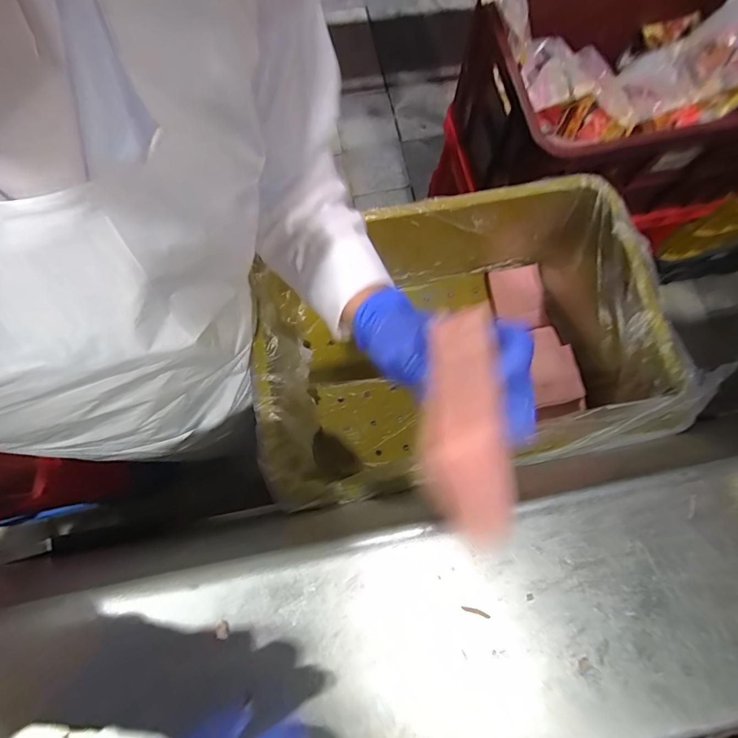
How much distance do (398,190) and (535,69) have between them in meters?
0.777

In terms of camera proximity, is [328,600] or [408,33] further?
[408,33]

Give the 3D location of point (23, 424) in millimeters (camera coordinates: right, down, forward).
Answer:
(-206, 33, 246)

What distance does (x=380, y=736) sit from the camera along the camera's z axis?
0.701 ft

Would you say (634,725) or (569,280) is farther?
(569,280)

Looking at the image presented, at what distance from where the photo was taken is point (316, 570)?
24.5 centimetres

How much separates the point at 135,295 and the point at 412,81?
1761mm

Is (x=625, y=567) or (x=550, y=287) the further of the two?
(x=550, y=287)

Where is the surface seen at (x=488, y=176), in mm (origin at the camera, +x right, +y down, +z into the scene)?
(213, -346, 741)

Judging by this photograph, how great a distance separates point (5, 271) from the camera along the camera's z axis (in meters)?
0.167

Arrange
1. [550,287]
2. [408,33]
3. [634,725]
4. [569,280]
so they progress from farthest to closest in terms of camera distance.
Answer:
[408,33] > [550,287] > [569,280] > [634,725]

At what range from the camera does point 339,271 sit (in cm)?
32.8

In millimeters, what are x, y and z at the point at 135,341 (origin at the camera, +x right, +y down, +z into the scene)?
(-132, -15, 234)

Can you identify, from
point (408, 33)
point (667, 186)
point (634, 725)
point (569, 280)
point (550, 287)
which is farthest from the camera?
point (408, 33)

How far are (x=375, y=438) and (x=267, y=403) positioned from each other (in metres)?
0.295

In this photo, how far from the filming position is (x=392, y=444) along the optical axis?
29.81 inches

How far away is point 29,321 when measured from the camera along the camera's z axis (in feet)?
0.612

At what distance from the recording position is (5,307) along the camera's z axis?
17.6 cm

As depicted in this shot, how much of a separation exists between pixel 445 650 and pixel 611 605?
0.095m

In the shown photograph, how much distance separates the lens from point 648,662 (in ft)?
0.721

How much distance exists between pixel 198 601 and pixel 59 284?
0.590 ft

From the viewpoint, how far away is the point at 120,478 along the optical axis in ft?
2.948

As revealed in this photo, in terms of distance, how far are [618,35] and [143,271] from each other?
1.068 meters
